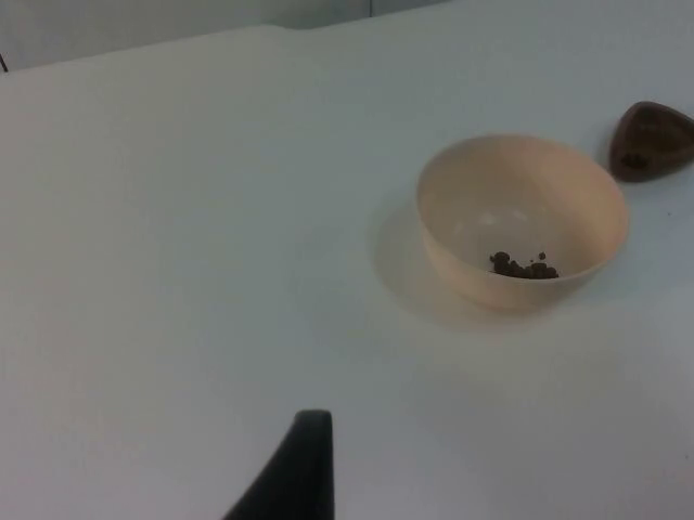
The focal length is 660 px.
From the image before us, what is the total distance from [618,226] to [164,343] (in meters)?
0.323

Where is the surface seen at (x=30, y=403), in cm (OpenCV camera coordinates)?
(-20.7, 8.5, 43.4)

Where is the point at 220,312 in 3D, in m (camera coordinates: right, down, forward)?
(-0.095, 0.029, 0.483)

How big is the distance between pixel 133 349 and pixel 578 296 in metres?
0.321

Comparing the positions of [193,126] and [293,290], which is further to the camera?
[193,126]

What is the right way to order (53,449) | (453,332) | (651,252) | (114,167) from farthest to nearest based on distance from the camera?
(114,167), (651,252), (453,332), (53,449)

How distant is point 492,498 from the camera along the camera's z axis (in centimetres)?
39.7

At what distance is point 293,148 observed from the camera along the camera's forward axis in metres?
0.601

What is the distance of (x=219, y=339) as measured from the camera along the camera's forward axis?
0.467m

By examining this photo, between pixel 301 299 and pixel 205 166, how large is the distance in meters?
0.174

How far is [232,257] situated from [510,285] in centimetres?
21.6

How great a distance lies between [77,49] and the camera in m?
0.679

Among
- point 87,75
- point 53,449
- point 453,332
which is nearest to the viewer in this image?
point 53,449

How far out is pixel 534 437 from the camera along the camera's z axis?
1.384 ft

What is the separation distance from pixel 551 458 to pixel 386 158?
29.6cm

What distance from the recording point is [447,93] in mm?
655

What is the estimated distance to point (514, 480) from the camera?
404mm

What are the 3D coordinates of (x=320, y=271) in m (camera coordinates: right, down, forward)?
(-0.024, -0.001, 0.508)

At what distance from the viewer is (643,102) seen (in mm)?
603

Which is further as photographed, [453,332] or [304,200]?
[304,200]

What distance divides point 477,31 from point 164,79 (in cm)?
33.7

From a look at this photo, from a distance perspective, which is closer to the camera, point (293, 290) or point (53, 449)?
point (53, 449)

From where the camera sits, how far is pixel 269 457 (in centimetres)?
41.2
